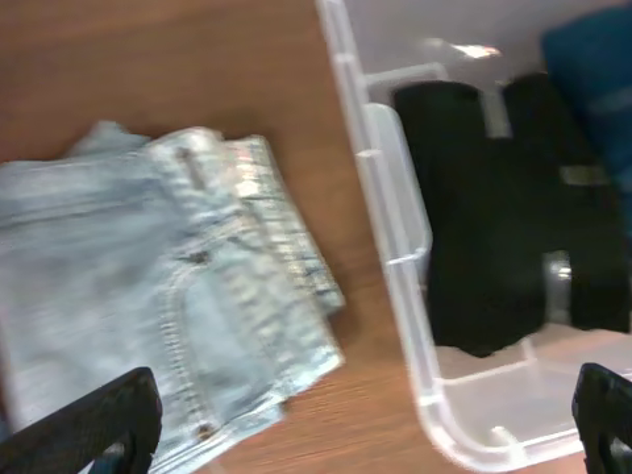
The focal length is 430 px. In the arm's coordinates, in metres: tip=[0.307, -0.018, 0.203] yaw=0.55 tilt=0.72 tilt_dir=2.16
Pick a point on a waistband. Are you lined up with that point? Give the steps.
Waistband: pixel (28, 191)
Spot straight below the gripper: (376, 366)
Gap right in the image: about -0.225 m
Gap up in the image: about 0.107 m
Image right, in the arm's axes = (cos(yaw), sin(yaw)) = (cos(0.55), sin(0.55)) = (0.853, 0.523)
Image up, in the arm's axes = (-sin(yaw), cos(yaw)) = (-0.523, 0.853)
Move = gap right * image right + gap up * image up = -0.225 * (0.853, 0.523) + 0.107 * (-0.523, 0.853) = (-0.248, -0.026) m
Goal = tip + move = (0.307, -0.018) + (-0.248, -0.026) = (0.059, -0.044) m
Length of the move = sqrt((-0.248)^2 + (-0.026)^2) = 0.249 m
Lined up (within 0.02 m)? 0.249 >= 0.02, so no
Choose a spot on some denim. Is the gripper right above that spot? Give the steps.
Denim: pixel (127, 277)
Spot straight below the gripper: (376, 366)
Gap right in the image: about -0.165 m
Gap up in the image: about 0.056 m
Image right, in the arm's axes = (cos(yaw), sin(yaw)) = (cos(0.55), sin(0.55)) = (0.853, 0.523)
Image up, in the arm's axes = (-sin(yaw), cos(yaw)) = (-0.523, 0.853)
Move = gap right * image right + gap up * image up = -0.165 * (0.853, 0.523) + 0.056 * (-0.523, 0.853) = (-0.170, -0.039) m
Goal = tip + move = (0.307, -0.018) + (-0.170, -0.039) = (0.137, -0.057) m
Length of the move = sqrt((-0.170)^2 + (-0.039)^2) = 0.174 m
Lined up (within 0.02 m)? 0.174 >= 0.02, so no
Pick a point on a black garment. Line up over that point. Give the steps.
Black garment: pixel (504, 212)
Spot straight below the gripper: (376, 366)
Gap right in the image: about 0.076 m
Gap up in the image: about 0.089 m
Image right, in the arm's axes = (cos(yaw), sin(yaw)) = (cos(0.55), sin(0.55)) = (0.853, 0.523)
Image up, in the arm's axes = (-sin(yaw), cos(yaw)) = (-0.523, 0.853)
Move = gap right * image right + gap up * image up = 0.076 * (0.853, 0.523) + 0.089 * (-0.523, 0.853) = (0.018, 0.116) m
Goal = tip + move = (0.307, -0.018) + (0.018, 0.116) = (0.325, 0.098) m
Length of the move = sqrt(0.018^2 + 0.116^2) = 0.117 m
Lined up to begin with (within 0.02 m)? 0.117 >= 0.02, so no
